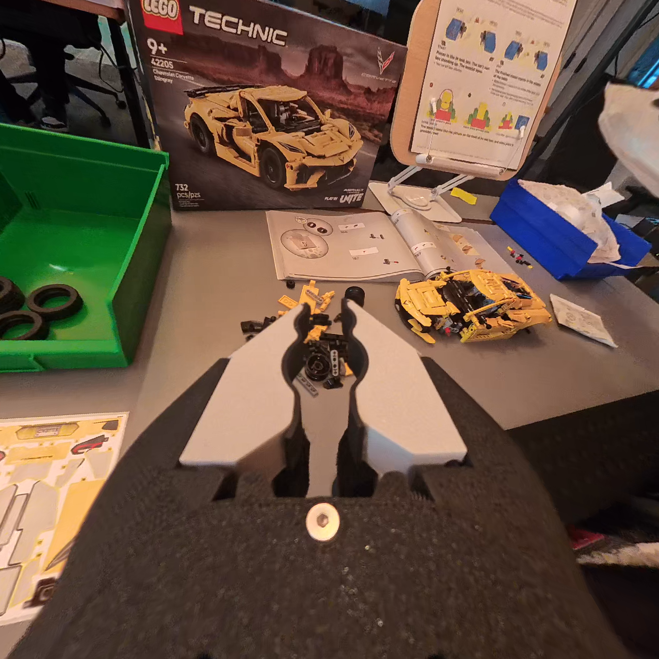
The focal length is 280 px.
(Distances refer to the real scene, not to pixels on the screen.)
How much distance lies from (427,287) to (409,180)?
8.833 feet

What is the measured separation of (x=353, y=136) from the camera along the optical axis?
50.3cm

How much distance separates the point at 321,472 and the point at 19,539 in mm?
225

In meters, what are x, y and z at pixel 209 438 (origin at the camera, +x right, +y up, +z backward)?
(-0.030, -0.027, -0.068)

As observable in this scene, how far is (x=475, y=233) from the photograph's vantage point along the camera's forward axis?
2.270ft

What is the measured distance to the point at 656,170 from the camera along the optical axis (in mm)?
346

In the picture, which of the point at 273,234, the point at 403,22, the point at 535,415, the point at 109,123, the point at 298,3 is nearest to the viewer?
the point at 535,415

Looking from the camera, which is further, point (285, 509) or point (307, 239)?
point (307, 239)

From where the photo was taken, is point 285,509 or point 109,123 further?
point 109,123

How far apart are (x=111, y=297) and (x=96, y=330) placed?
0.123 meters

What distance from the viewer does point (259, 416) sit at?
74mm

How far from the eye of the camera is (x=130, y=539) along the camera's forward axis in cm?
5.1

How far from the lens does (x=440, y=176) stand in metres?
2.881

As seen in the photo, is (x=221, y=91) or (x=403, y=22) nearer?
(x=221, y=91)

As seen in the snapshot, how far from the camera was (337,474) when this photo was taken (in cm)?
26.9

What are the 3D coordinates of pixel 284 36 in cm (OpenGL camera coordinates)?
(-6.0, 38.9, -36.8)

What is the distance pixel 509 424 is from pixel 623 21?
6.131 meters

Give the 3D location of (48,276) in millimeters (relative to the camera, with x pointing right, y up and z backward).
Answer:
(-335, 63, -330)

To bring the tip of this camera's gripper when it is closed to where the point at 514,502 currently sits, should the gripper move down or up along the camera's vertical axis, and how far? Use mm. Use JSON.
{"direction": "down", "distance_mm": 50}

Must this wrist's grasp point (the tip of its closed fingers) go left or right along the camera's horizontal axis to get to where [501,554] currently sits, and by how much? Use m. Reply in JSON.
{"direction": "right", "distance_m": 0.029}

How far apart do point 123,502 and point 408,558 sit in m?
0.056

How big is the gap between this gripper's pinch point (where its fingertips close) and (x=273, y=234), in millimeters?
380

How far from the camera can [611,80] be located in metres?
1.088

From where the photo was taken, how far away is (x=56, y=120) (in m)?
1.701

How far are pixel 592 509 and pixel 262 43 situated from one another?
0.676 meters

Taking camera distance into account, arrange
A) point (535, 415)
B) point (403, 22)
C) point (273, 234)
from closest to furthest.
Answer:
point (535, 415)
point (273, 234)
point (403, 22)

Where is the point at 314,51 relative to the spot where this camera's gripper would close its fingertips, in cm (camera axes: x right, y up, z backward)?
(-2.1, 37.9, -23.9)
